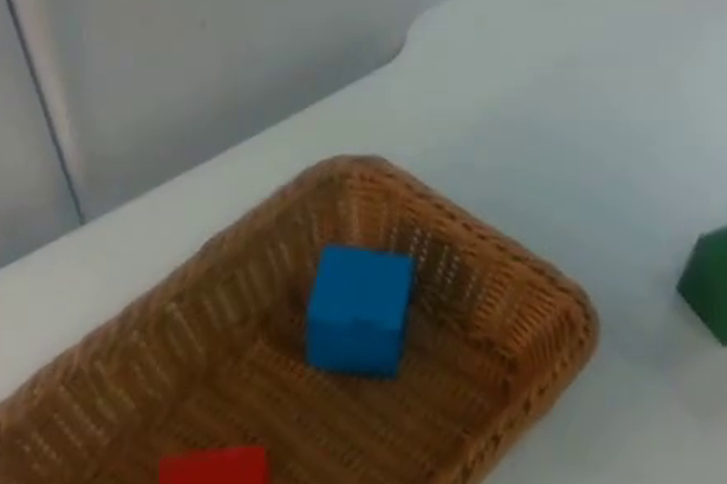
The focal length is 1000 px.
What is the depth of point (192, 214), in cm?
63.5
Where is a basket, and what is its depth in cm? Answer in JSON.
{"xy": [50, 483], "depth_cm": 49.9}
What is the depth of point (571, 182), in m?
0.659
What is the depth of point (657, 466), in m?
0.535
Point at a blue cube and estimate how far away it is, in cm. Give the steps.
Position in the image: (360, 296)
Endpoints: (349, 373), (366, 250)
Size in the image = √((366 − 349)² + (373 − 250)²) = 124 px
Physical size ≈ 6.8 cm
Depth = focal length × physical size / size in the image = 1000 × 6.8 / 124 = 54.8 cm
